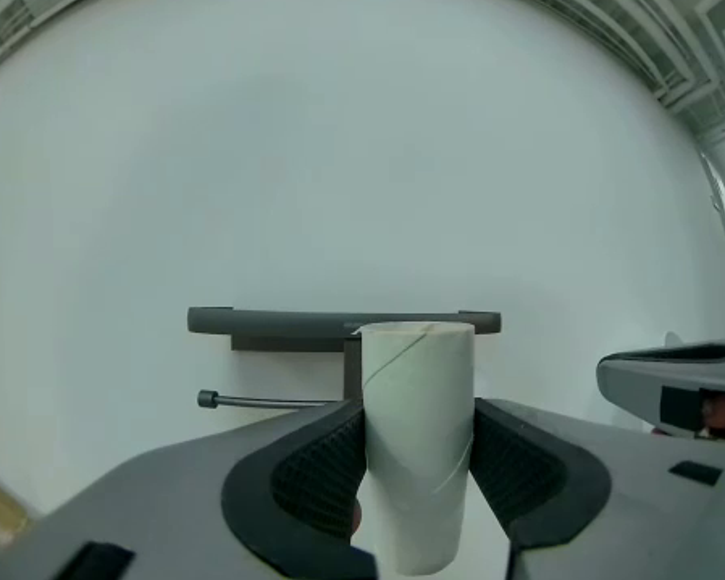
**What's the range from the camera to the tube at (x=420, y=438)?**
I'd say 93 millimeters.

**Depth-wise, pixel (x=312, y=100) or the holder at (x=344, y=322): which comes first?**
Should be the holder at (x=344, y=322).

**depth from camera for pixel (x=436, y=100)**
I'd say 352 millimeters.

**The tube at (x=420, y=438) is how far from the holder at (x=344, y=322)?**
126 millimeters

